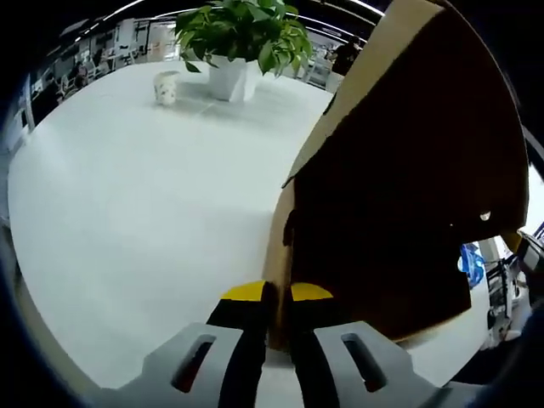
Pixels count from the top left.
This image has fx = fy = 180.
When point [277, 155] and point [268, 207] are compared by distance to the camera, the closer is point [268, 207].
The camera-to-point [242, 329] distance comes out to 6 cm.
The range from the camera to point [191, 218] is 20 cm.
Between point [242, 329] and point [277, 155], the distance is 29 cm.
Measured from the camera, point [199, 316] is 13 cm away.
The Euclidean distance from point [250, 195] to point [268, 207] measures 3 cm.
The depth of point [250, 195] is 24 cm.
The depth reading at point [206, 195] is 22 cm.
